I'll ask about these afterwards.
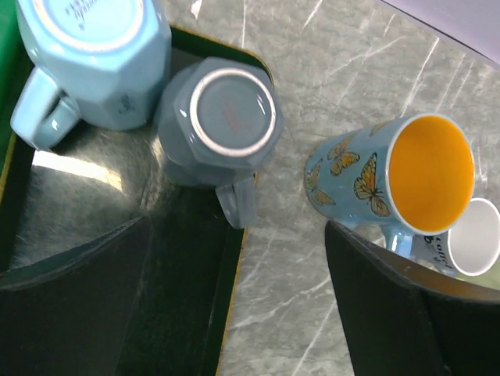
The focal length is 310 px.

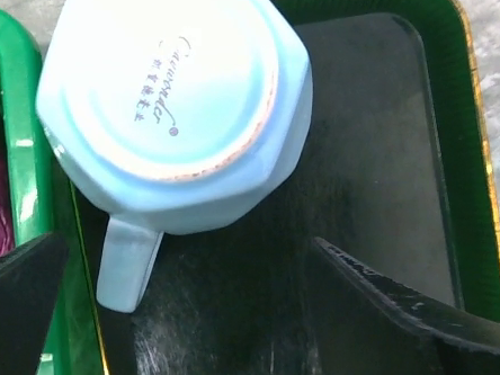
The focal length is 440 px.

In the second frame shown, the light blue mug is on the left.
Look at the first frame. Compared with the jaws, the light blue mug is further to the right in the image.
